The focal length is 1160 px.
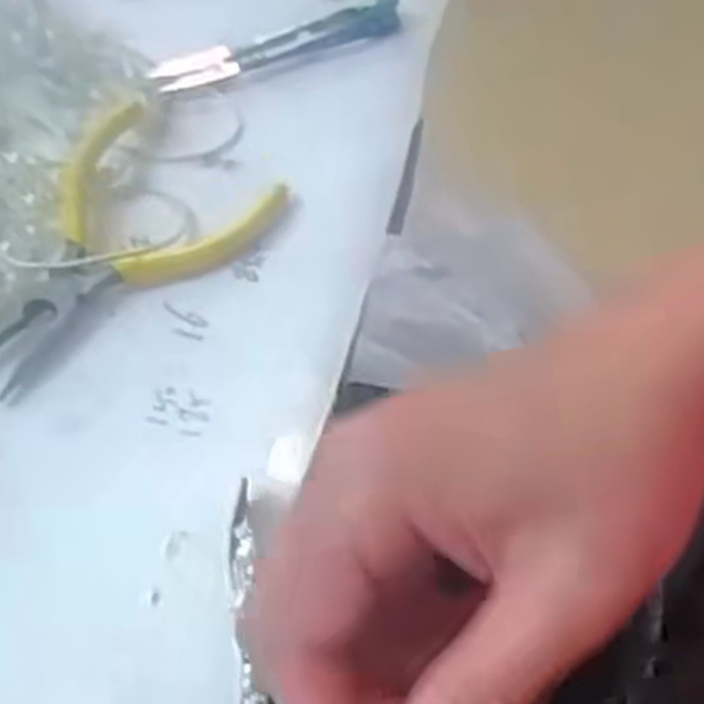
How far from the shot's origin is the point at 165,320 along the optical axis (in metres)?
0.397

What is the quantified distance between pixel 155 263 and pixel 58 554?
11.2cm

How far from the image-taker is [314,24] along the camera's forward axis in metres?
0.482

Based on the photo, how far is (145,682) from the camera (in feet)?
1.040

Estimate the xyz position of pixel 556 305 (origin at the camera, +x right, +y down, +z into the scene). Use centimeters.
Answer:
(15.5, -3.4, 89.7)

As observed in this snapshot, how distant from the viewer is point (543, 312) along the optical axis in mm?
900

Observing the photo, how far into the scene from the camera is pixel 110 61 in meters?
0.476

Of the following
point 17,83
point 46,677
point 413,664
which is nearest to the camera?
point 413,664

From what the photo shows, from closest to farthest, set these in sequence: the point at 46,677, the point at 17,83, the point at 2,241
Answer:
1. the point at 46,677
2. the point at 2,241
3. the point at 17,83

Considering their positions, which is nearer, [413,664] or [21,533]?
[413,664]

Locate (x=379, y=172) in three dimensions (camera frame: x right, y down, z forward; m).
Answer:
(0.010, -0.066, 0.444)

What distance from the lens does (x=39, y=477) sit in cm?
36.0

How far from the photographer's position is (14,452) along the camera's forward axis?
365mm

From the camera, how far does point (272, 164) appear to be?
444mm

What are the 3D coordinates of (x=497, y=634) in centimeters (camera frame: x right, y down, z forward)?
(3.0, 5.8, 23.6)

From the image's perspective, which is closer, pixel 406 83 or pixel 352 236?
pixel 352 236

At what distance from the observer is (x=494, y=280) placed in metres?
0.890

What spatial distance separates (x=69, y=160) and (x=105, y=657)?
199mm

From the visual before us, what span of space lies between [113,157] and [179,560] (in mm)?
174

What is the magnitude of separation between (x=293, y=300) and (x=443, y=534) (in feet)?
0.582

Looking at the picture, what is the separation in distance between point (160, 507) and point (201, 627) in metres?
0.043

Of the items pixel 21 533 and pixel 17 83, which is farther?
pixel 17 83

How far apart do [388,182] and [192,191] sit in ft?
0.238
